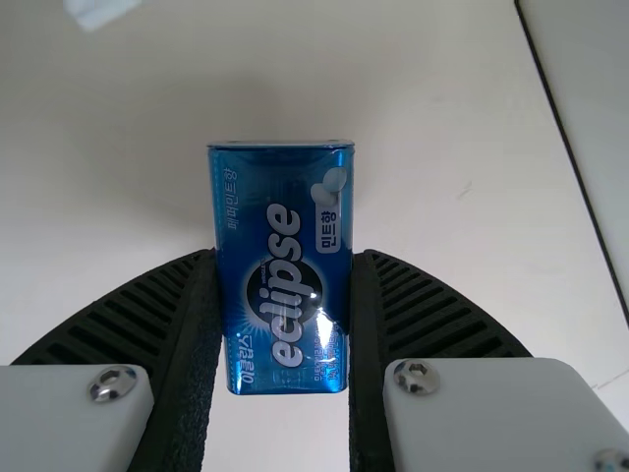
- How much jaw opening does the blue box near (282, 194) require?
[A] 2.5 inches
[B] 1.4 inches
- [B]
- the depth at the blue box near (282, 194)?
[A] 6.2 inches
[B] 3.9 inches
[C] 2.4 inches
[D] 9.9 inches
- [B]
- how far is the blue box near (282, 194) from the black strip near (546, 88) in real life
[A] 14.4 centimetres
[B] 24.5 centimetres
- [A]
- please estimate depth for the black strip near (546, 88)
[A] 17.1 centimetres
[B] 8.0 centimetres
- [A]
